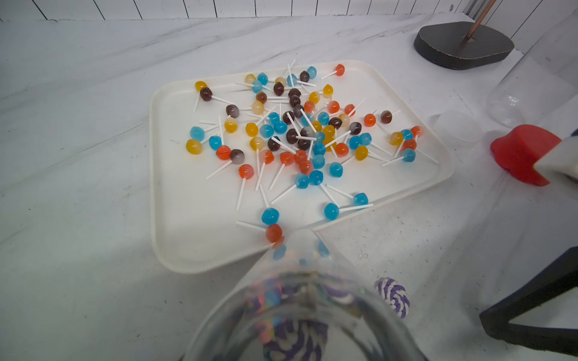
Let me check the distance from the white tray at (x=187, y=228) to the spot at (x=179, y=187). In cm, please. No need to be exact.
4 centimetres
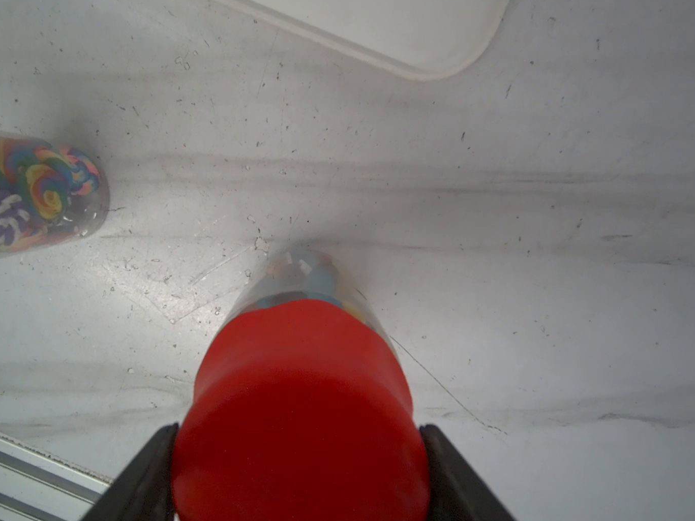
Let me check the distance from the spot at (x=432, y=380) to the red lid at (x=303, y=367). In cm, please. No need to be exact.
18 centimetres
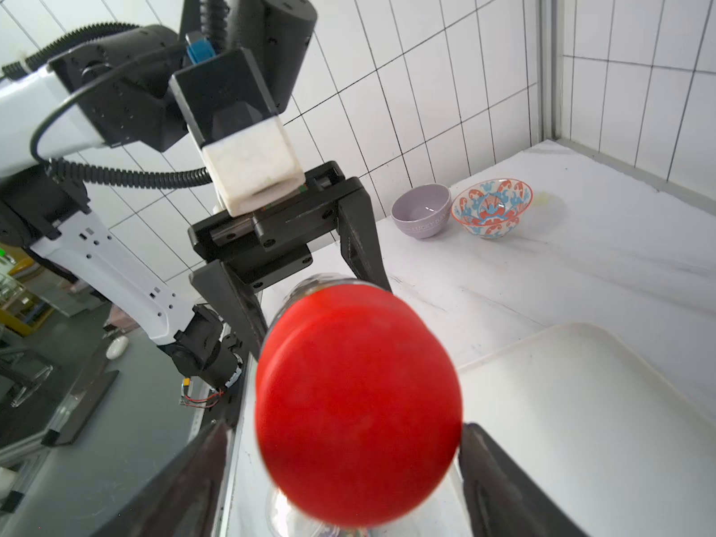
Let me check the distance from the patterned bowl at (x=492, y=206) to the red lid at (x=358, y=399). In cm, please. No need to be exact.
55 centimetres
